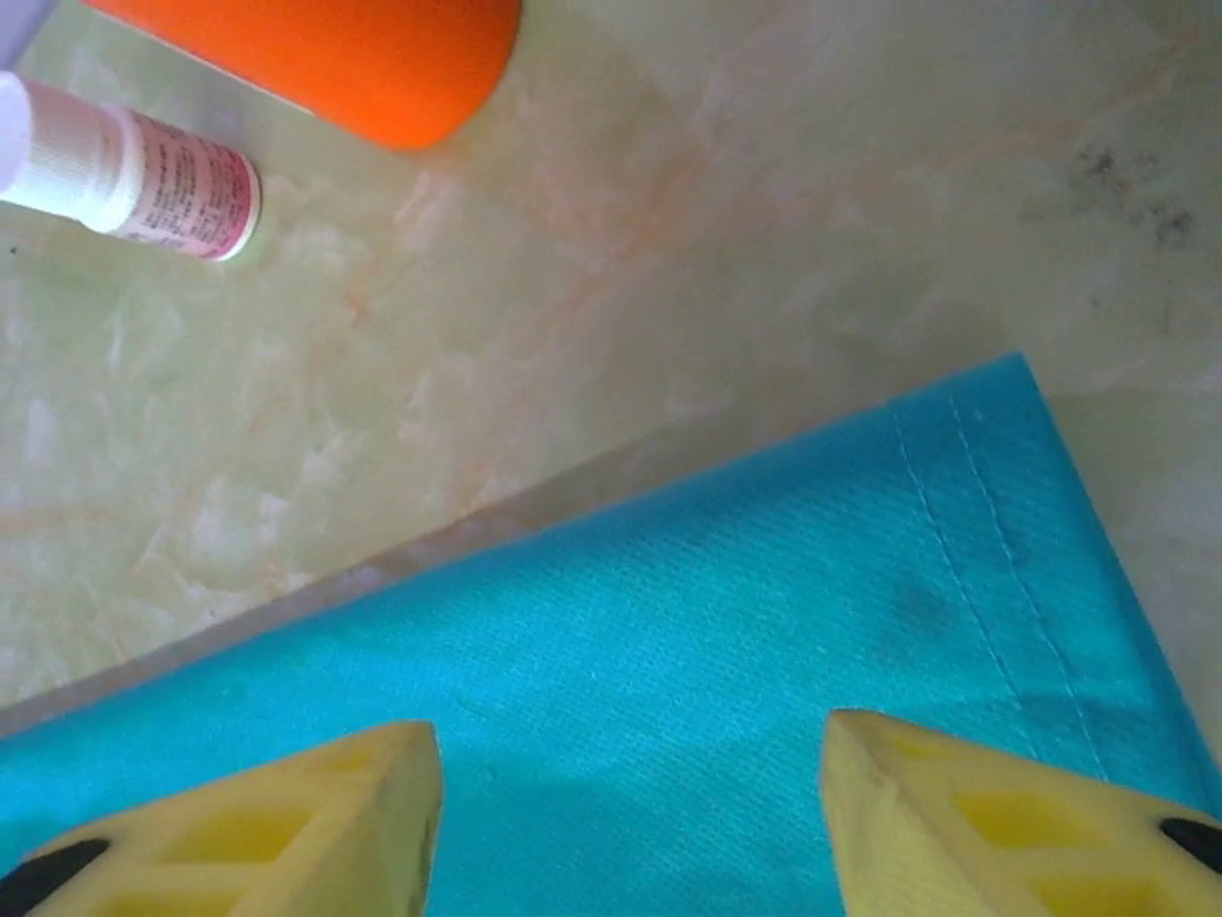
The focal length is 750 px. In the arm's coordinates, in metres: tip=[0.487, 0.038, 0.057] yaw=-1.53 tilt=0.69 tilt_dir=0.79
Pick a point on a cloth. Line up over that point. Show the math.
Cloth: pixel (631, 673)
Going straight down, the gripper lands at: (738, 682)
Error right in the image ≈ -0.020 m
Error up in the image ≈ 0.000 m
Image right, in the arm's axes = (cos(yaw), sin(yaw)) = (cos(-1.53), sin(-1.53)) = (0.041, -0.999)
Image up, in the arm's axes = (-sin(yaw), cos(yaw)) = (0.999, 0.041)
Move = error right · image right + error up · image up = -0.020 · (0.041, -0.999) + 0.000 · (0.999, 0.041) = (-0.001, 0.020) m
Target = tip + move = (0.487, 0.038) + (-0.001, 0.020) = (0.486, 0.058) m
Length of the move = √((-0.001)² + 0.020²) = 0.02002 m
Already lined up (within 0.02 m)? 0.02002 ≥ 0.02, so no
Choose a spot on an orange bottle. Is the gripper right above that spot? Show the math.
Orange bottle: pixel (396, 71)
Going straight down, the gripper lands at: (738, 682)
Error right in the image ≈ -0.054 m
Error up in the image ≈ 0.110 m
Image right, in the arm's axes = (cos(yaw), sin(yaw)) = (cos(-1.53), sin(-1.53)) = (0.041, -0.999)
Image up, in the arm's axes = (-sin(yaw), cos(yaw)) = (0.999, 0.041)
Move = error right · image right + error up · image up = -0.054 · (0.041, -0.999) + 0.110 · (0.999, 0.041) = (0.108, 0.058) m
Target = tip + move = (0.487, 0.038) + (0.108, 0.058) = (0.595, 0.096) m
Length of the move = √(0.108² + 0.058²) = 0.123 m
Lined up (within 0.02 m)? 0.123 ≥ 0.02, so no
